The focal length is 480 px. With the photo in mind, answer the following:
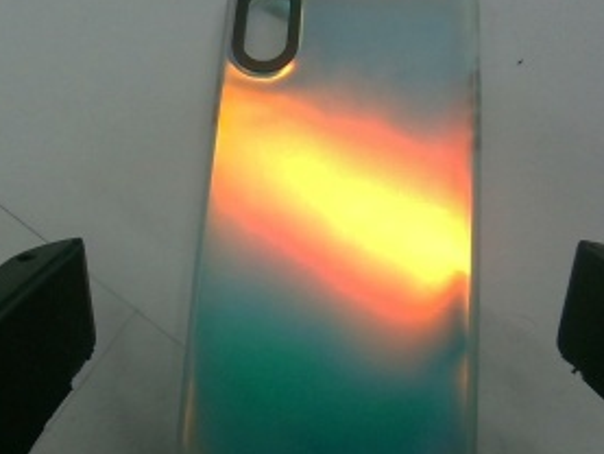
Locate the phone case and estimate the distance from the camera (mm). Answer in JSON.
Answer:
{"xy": [343, 241], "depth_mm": 135}

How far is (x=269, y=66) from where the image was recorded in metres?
0.144

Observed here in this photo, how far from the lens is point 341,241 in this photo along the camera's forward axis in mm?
135

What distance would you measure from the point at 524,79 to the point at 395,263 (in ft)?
0.225

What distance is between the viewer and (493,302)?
0.132 m

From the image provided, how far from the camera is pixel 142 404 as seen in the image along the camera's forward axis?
0.420 ft

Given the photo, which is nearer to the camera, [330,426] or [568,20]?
[330,426]

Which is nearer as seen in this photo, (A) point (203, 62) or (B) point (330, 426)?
(B) point (330, 426)

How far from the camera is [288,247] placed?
0.135 m

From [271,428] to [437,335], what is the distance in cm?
5.1

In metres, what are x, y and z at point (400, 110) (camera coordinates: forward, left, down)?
(0.143, -0.029, -0.035)

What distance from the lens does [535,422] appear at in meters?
0.126

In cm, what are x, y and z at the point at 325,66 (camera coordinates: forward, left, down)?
(14.6, -0.7, -4.9)

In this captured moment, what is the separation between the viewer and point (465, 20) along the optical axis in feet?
0.487

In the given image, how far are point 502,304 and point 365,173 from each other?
5.2 cm

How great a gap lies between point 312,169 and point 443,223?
40 millimetres

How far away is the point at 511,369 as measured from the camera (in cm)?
12.9
